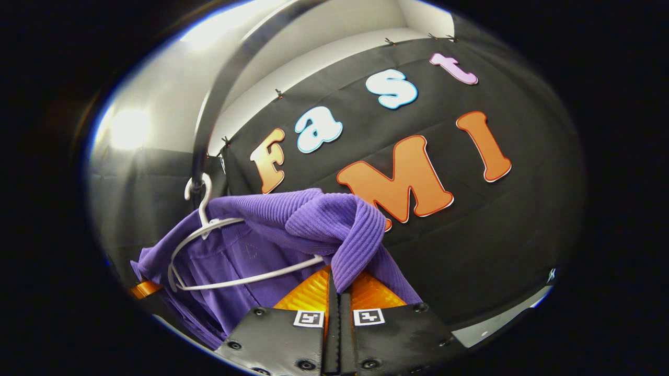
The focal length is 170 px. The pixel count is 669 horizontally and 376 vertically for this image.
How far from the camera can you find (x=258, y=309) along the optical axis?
0.061 meters

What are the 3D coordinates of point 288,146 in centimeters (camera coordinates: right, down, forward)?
(-24.0, -26.2, 79.3)

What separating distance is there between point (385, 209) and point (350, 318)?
55.0 centimetres

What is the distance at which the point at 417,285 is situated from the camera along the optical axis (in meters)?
0.559

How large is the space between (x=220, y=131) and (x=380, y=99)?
2101mm

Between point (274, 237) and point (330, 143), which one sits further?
point (330, 143)

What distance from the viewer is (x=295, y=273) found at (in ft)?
0.585

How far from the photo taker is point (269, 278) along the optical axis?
0.173 meters

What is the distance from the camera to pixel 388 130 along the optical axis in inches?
23.67

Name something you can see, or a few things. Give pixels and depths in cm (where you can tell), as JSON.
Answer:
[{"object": "white hanger", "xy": [206, 227]}, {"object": "purple garment", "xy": [292, 225], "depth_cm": 13.0}]

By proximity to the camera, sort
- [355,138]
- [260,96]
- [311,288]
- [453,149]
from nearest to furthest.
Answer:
[311,288] → [453,149] → [355,138] → [260,96]

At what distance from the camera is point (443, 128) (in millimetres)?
513

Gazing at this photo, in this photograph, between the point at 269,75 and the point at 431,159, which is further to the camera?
the point at 269,75

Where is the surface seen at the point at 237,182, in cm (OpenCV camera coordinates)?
(-62.5, -6.9, 92.9)

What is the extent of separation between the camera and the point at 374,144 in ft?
2.045

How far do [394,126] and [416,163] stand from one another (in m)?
0.194

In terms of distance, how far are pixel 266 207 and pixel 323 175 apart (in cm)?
55.6

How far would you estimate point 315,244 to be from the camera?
0.438 ft
